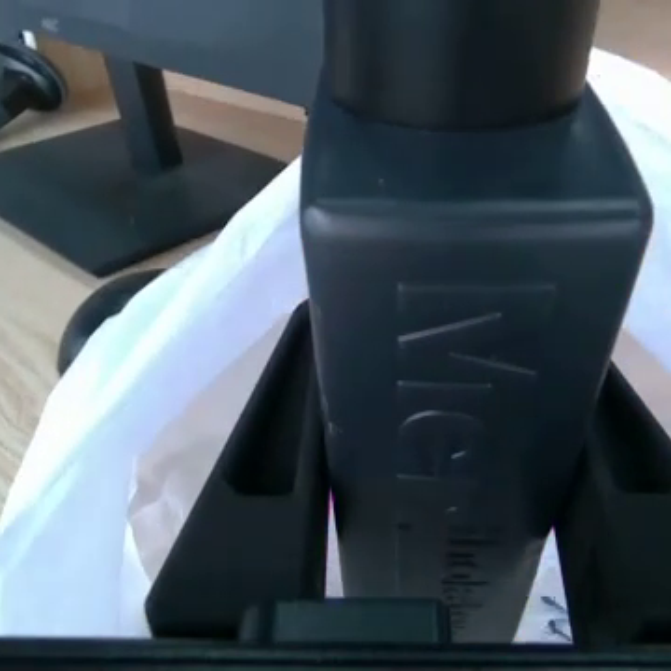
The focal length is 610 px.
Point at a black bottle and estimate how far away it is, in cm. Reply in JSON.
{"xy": [476, 213], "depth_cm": 5.5}
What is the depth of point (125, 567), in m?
0.17
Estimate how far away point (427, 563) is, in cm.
9.8
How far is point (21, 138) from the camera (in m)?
0.53
